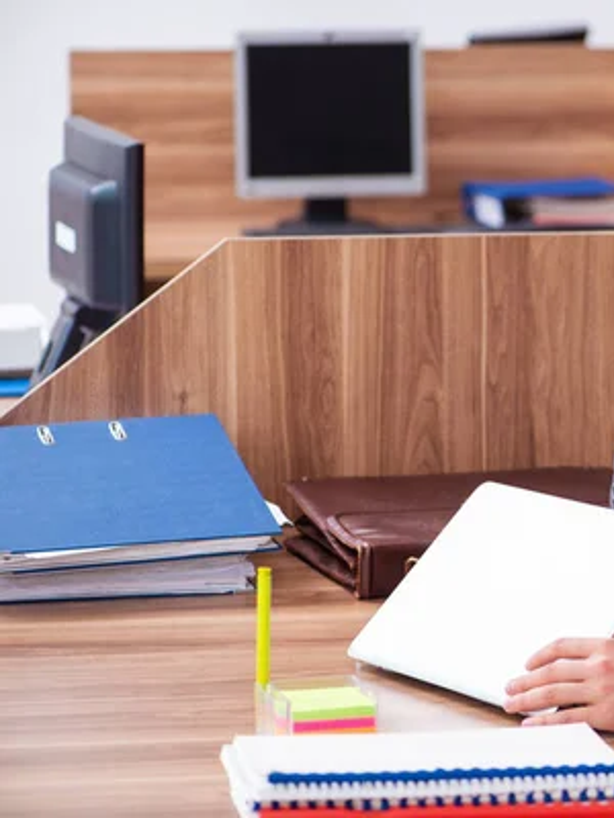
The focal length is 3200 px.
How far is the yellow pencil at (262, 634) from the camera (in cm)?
268.9
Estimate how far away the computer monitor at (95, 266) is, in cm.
374.6
